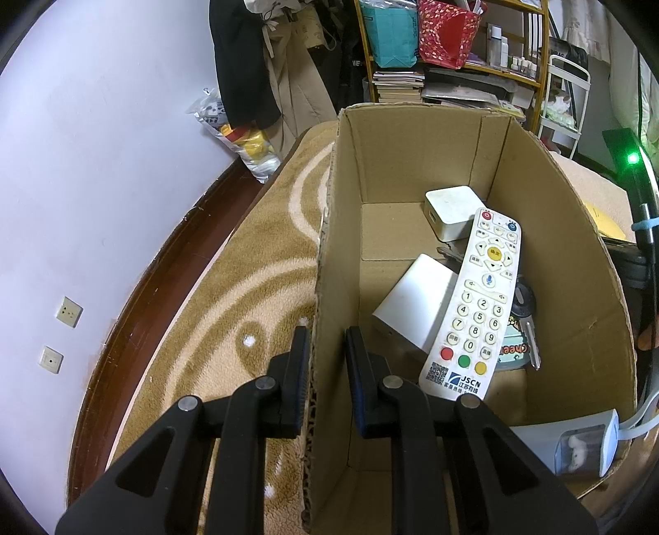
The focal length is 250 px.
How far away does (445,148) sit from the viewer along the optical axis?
7.13 inches

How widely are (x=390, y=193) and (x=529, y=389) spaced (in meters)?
0.214

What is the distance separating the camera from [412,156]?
194 mm

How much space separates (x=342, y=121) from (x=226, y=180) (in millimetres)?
1046

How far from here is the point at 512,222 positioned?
0.515 feet

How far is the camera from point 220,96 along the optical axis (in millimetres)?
737

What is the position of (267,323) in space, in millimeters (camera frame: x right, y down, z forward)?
(-51, 49, 219)

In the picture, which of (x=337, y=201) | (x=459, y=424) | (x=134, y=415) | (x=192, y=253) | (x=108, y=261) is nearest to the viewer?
(x=459, y=424)

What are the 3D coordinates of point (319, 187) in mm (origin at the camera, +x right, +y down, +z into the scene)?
(-7, -104, 312)

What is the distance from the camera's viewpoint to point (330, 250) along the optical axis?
105 millimetres

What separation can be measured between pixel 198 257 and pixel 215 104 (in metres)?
0.608

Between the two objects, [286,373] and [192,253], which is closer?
[286,373]

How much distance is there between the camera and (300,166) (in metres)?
0.358

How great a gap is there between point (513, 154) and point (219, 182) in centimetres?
111.8

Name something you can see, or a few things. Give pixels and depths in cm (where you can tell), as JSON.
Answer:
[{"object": "white remote", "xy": [473, 309], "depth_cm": 13.4}, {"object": "cardboard box", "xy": [568, 288]}]

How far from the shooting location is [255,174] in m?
1.035

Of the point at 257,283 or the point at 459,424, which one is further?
the point at 257,283

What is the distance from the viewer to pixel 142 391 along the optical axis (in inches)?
7.97
